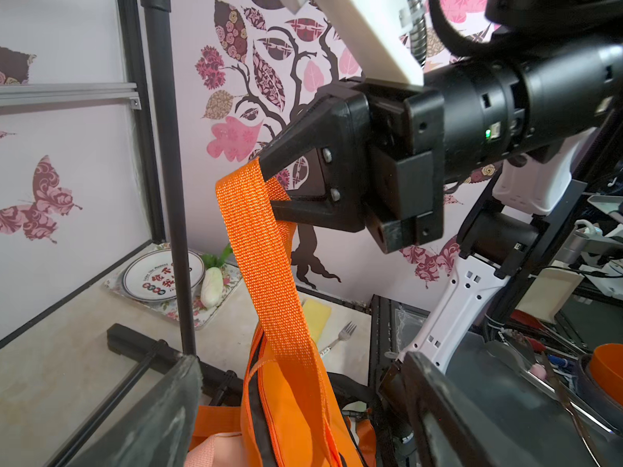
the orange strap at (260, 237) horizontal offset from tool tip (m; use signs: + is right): -0.021
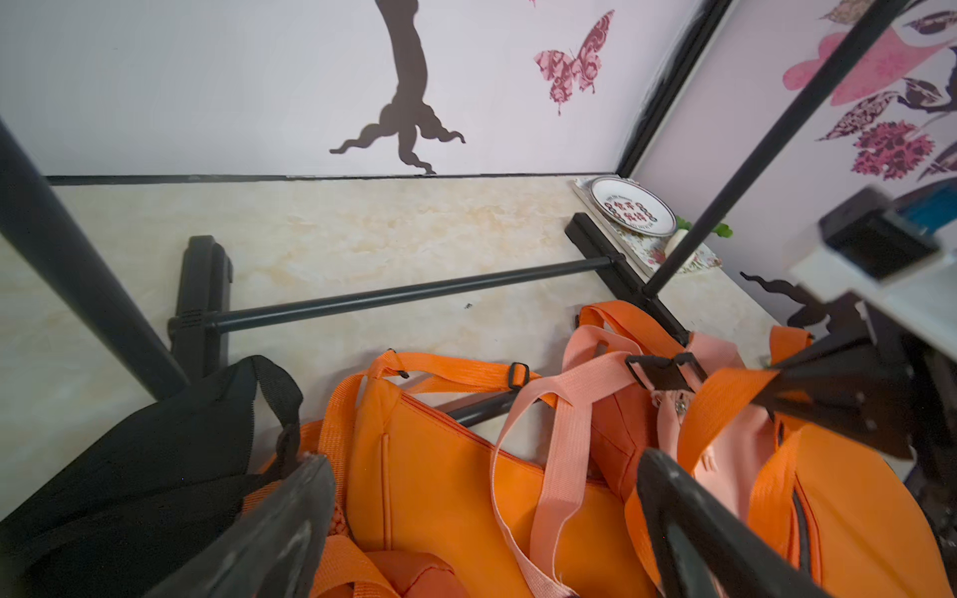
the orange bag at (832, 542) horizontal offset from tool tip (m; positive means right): +0.294
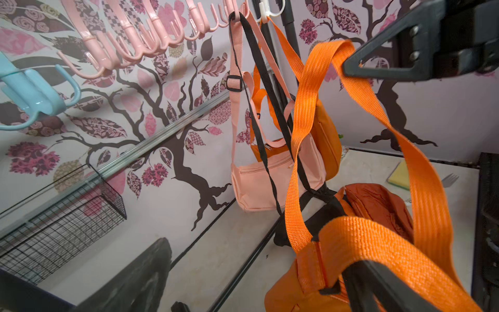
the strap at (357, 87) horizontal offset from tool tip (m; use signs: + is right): +0.122
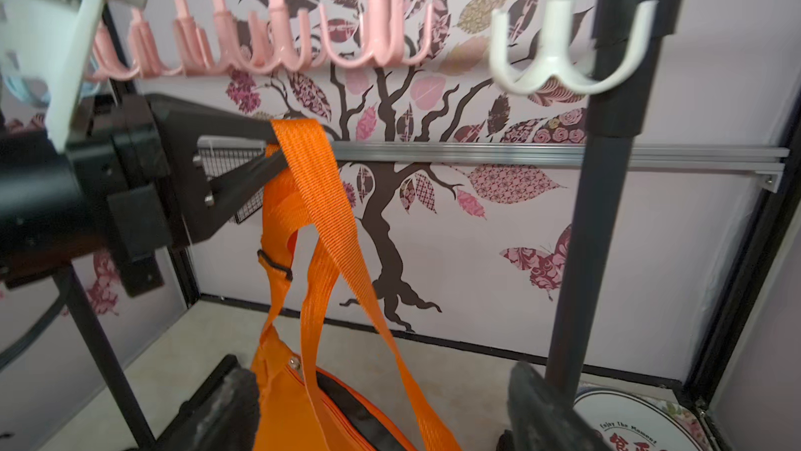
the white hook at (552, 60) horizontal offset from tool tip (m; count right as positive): +0.083
